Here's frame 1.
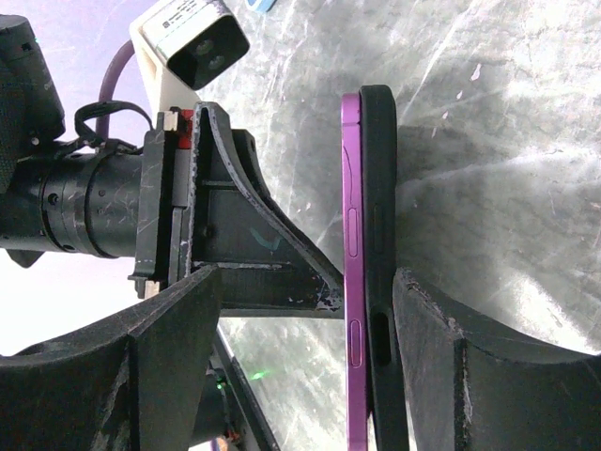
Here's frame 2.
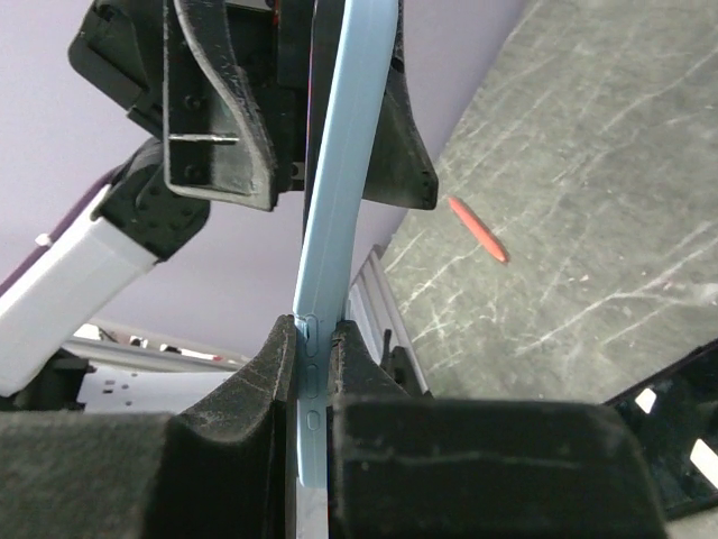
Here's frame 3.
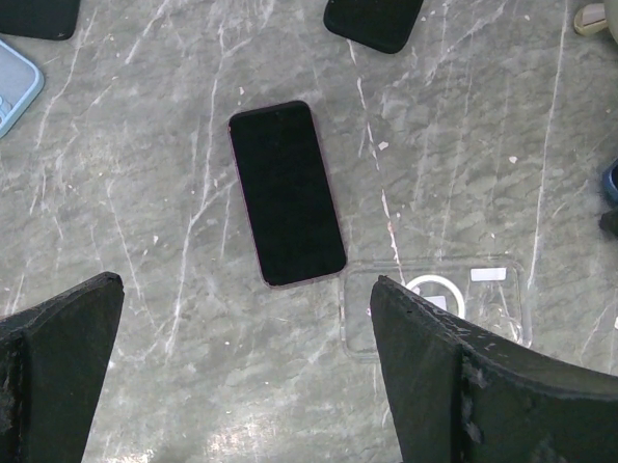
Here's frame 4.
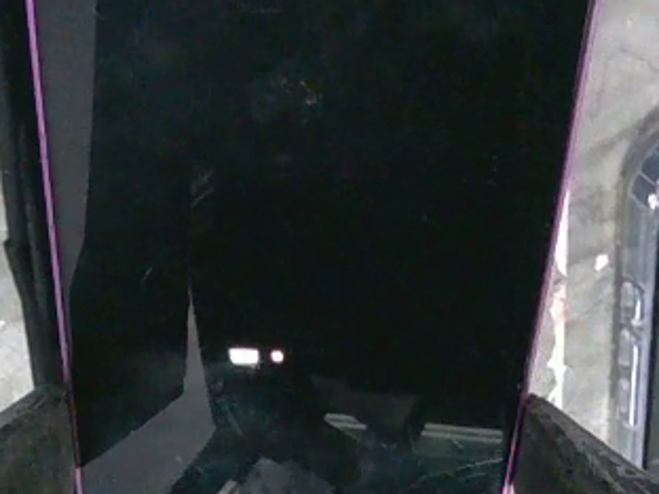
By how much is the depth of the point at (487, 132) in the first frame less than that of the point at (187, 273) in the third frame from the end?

57.7 cm.

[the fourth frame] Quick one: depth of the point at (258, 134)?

~12.0 cm.

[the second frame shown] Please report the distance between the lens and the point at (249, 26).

~21.4 cm.

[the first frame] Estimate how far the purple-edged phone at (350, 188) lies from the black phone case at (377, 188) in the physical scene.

~1.0 cm.

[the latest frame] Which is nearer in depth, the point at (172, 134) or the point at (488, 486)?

The point at (172, 134).

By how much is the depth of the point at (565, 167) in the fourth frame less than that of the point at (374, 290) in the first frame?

2.5 cm.

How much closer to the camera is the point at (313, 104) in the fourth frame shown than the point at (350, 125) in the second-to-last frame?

26.9 cm.

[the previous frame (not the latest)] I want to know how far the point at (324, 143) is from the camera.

~38.2 cm.

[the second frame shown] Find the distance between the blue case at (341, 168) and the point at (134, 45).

~21.0 cm.

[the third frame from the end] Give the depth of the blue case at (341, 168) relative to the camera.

~12.3 cm.

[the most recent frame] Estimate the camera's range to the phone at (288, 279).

~12.8 cm.

